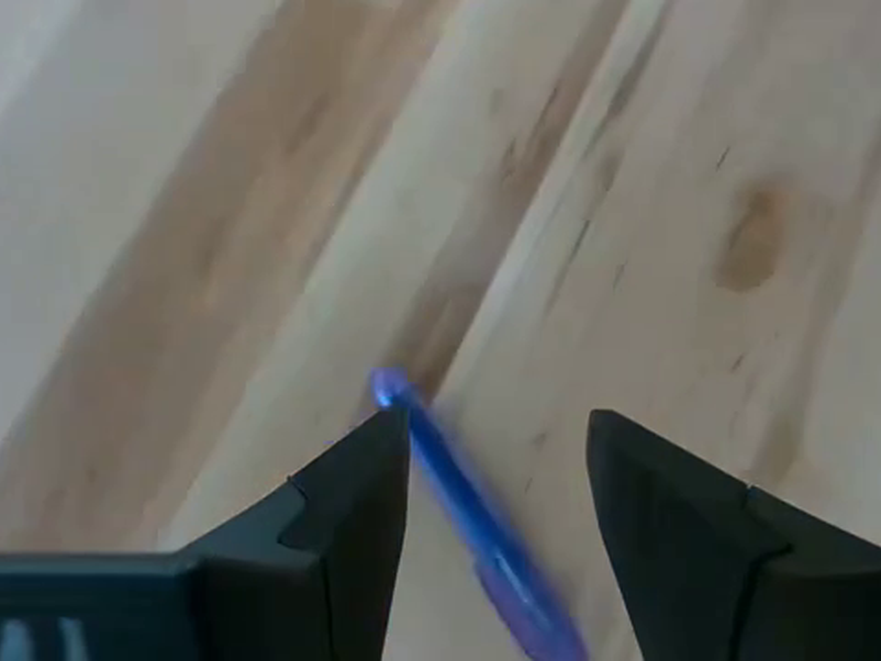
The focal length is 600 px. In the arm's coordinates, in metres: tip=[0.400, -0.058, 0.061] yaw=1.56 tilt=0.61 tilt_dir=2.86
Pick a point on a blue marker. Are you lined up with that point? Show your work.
Blue marker: pixel (514, 584)
Where the gripper would land, going straight down: (460, 452)
Offset right in the picture ≈ 0.013 m
Offset up in the picture ≈ -0.034 m
Picture right, in the arm's axes = (cos(yaw), sin(yaw)) = (cos(1.56), sin(1.56)) = (0.011, 1.000)
Picture up, in the arm's axes = (-sin(yaw), cos(yaw)) = (-1.000, 0.011)
Move = offset right × picture right + offset up × picture up = 0.013 × (0.011, 1.000) + (-0.034) × (-1.000, 0.011) = (0.034, 0.013) m
New position = tip + move = (0.400, -0.058) + (0.034, 0.013) = (0.434, -0.045) m
Distance to move = √(0.034² + 0.013²) = 0.036 m
Lined up (within 0.02 m)? 0.036 ≥ 0.02, so no
